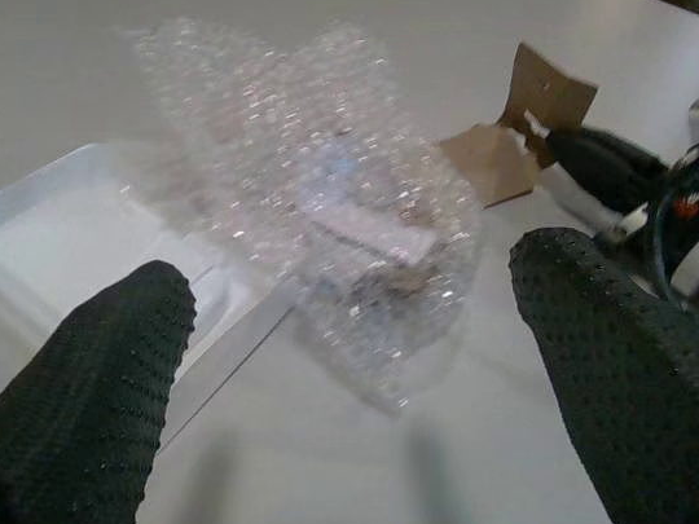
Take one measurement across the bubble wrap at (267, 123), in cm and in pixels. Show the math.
Real span ≈ 19.6 cm
Opposite edges: (162, 24), (459, 304)
Apparent span = √((459 - 162)² + (304 - 24)²) = 408 px
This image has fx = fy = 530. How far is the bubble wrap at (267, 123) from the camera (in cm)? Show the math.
Depth = focal length · real span / apparent span = 530 · 19.6 / 408 = 25.5 cm
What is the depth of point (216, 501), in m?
0.181
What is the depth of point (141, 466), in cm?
7.5
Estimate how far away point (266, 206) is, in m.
0.237
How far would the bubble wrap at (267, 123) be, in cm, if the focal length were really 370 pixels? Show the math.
Depth = focal length · real span / apparent span = 370 · 19.6 / 408 = 17.8 cm
